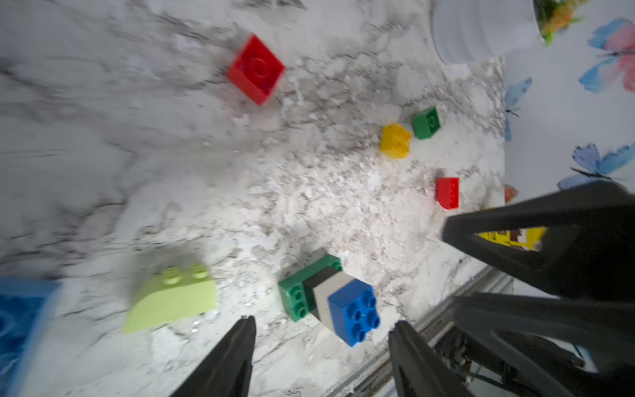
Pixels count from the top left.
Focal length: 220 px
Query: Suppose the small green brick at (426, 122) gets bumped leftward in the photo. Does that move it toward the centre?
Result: yes
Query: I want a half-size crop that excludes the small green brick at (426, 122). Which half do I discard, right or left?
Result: right
